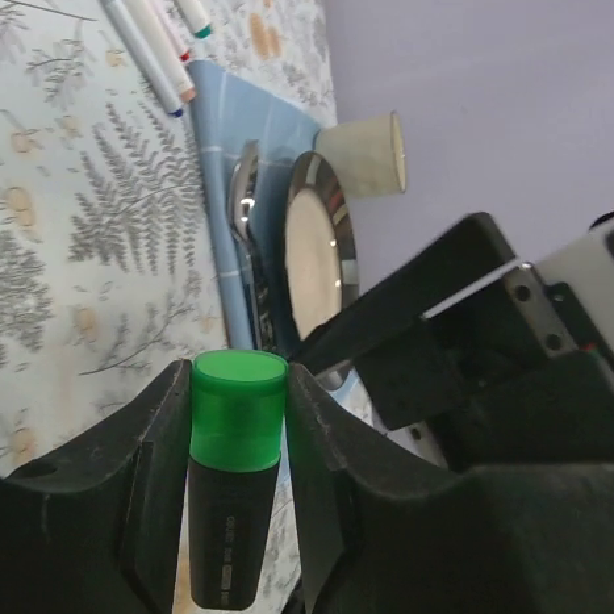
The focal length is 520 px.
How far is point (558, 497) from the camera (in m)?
0.032
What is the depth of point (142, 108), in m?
0.287
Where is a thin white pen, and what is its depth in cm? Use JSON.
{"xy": [154, 70], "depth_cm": 29.5}
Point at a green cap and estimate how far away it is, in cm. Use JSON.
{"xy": [236, 383], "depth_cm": 13.3}
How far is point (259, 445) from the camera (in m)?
0.144
